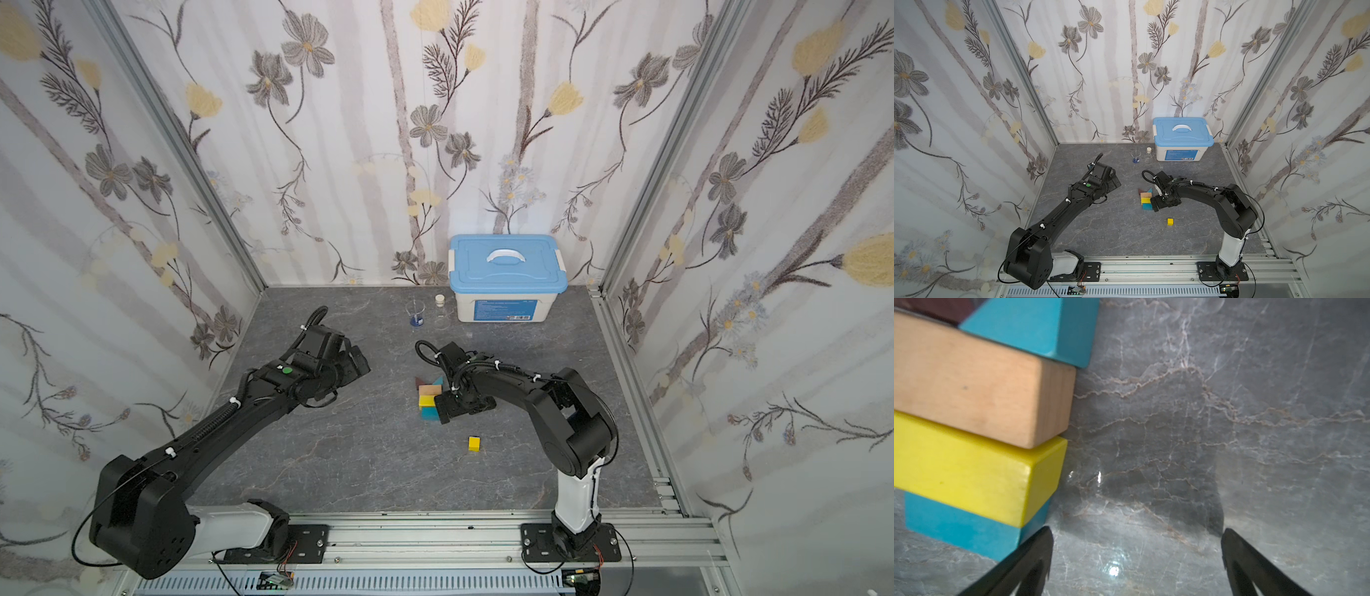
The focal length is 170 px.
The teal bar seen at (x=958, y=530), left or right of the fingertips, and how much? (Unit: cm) left by 7.7
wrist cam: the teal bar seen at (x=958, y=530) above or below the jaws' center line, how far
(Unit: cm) up by 2.4
